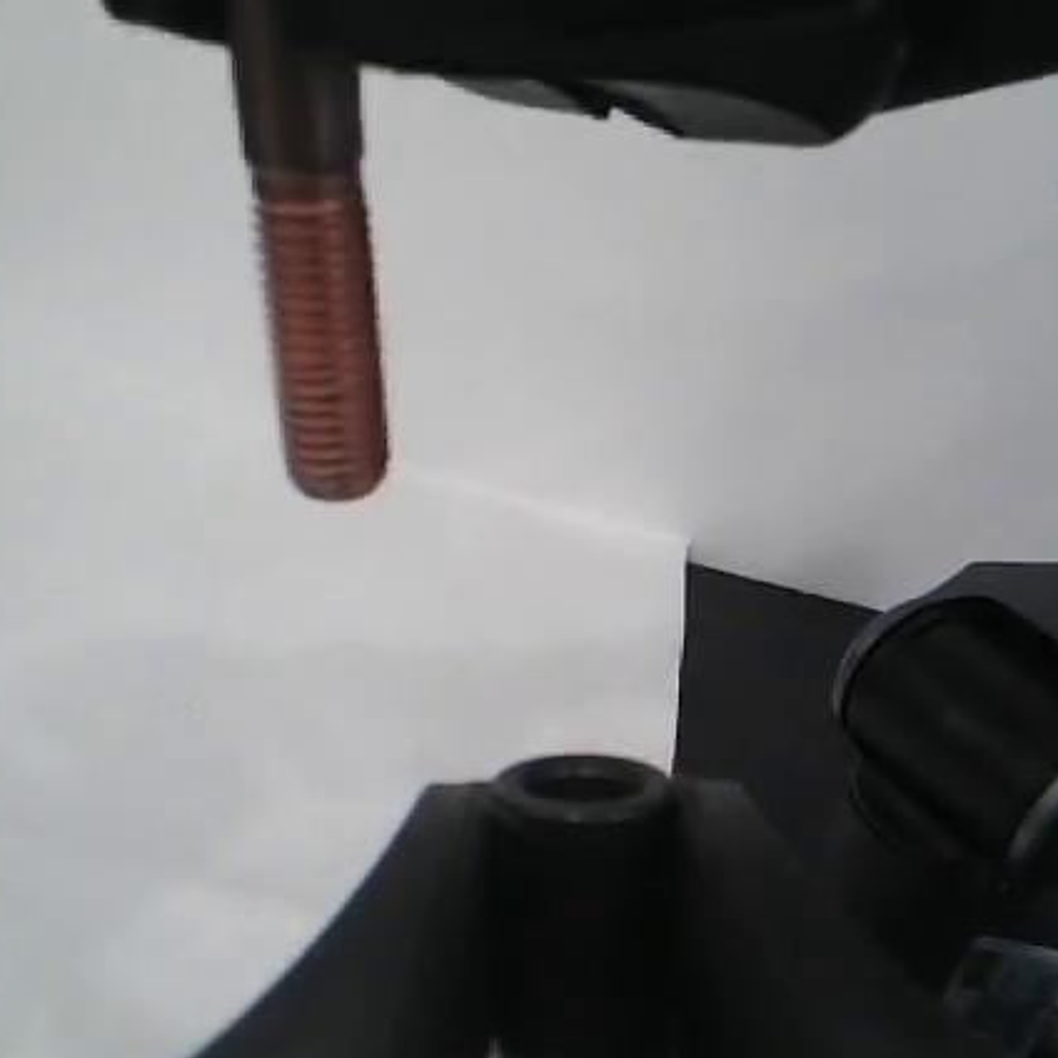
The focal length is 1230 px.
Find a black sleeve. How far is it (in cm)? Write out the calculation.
Location: (577, 976)
Endpoints: (497, 958), (669, 958)
Size in pixels = 669 - 497 = 172 px
Actual size ≈ 1.5 cm
Depth = focal length * actual size / size in pixels = 1230 * 1.5 / 172 = 10.7 cm
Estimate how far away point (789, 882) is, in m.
0.095
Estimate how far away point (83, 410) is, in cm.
74.3
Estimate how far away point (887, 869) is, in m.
0.428
